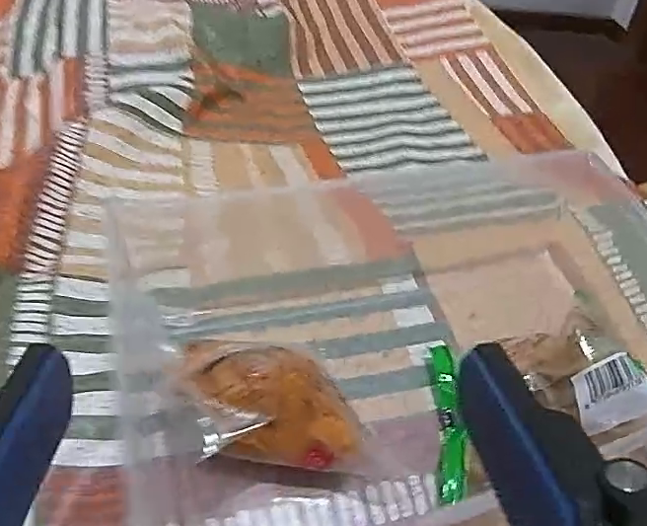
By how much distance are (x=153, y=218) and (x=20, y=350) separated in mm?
117

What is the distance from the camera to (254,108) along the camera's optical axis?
521 millimetres

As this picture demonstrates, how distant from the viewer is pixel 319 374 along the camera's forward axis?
0.23 meters

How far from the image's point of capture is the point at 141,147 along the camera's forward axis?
42.3 centimetres

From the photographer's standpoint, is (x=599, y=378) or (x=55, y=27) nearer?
(x=599, y=378)

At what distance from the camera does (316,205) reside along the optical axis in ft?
1.20

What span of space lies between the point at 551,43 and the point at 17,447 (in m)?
2.24

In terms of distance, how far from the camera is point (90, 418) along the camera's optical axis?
25.6cm

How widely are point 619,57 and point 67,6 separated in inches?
84.28

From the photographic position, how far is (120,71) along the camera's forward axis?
1.570 feet

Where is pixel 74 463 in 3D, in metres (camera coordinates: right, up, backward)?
(-0.106, -0.090, -0.240)

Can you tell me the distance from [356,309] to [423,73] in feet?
1.16

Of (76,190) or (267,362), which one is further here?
(76,190)

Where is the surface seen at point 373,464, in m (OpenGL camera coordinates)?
(0.022, -0.086, -0.249)

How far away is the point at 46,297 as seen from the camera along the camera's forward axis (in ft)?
0.97

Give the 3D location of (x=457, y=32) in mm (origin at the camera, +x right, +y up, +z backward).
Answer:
(152, 251, -625)

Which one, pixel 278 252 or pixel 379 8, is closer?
pixel 278 252

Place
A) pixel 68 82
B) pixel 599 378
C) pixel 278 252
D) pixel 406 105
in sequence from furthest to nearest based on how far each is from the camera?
pixel 406 105 → pixel 68 82 → pixel 278 252 → pixel 599 378

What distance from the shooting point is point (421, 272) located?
1.095 ft

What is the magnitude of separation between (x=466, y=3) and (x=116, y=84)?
42.1 centimetres

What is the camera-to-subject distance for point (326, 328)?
301mm

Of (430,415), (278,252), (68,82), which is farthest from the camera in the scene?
(68,82)

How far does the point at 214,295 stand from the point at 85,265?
0.08 m
